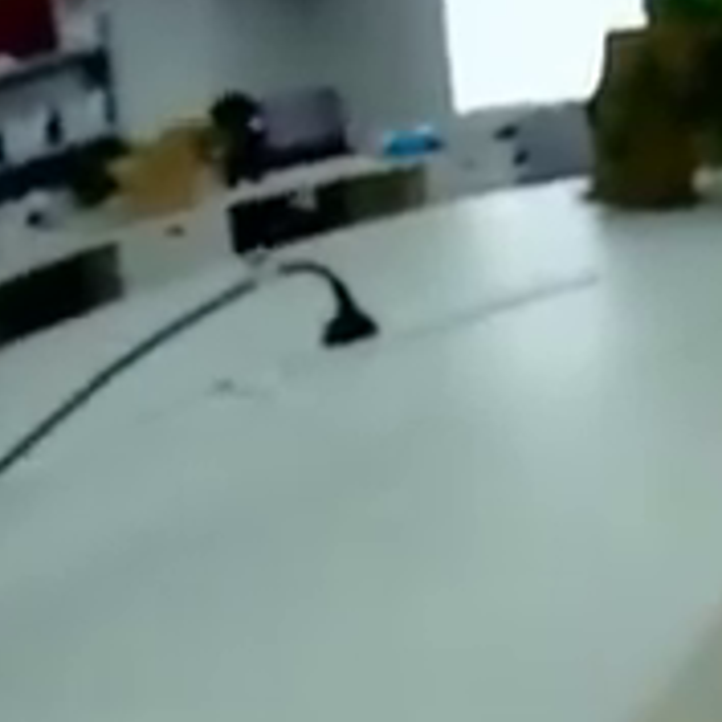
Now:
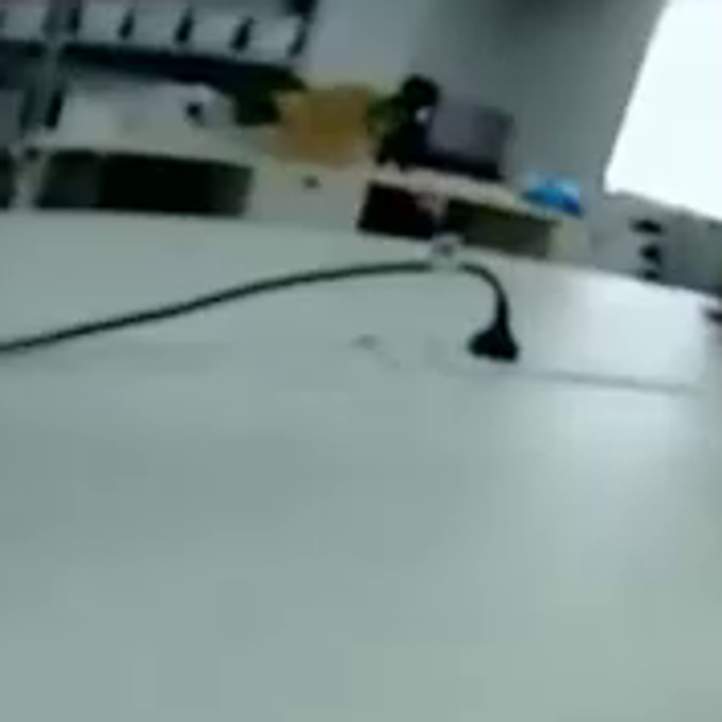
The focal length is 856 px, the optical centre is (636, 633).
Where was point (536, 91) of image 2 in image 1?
[354, 54]
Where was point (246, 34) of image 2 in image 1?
[57, 125]
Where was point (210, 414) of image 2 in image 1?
[90, 527]
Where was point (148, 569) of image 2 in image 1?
[57, 719]
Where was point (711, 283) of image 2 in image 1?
[583, 163]
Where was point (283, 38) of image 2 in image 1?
[94, 112]
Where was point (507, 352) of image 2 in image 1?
[365, 330]
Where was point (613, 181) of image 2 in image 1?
[462, 103]
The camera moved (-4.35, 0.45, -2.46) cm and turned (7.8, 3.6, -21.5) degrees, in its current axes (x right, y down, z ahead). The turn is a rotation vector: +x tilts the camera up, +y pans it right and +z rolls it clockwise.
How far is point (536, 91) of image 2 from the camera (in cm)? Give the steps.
In image 1: (354, 54)
Lens distortion: too large to triangulate
Depth by eye ≈ 421.9 cm
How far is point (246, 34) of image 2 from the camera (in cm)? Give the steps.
In image 1: (57, 125)
Lens distortion: too large to triangulate
Depth by eye ≈ 337.1 cm
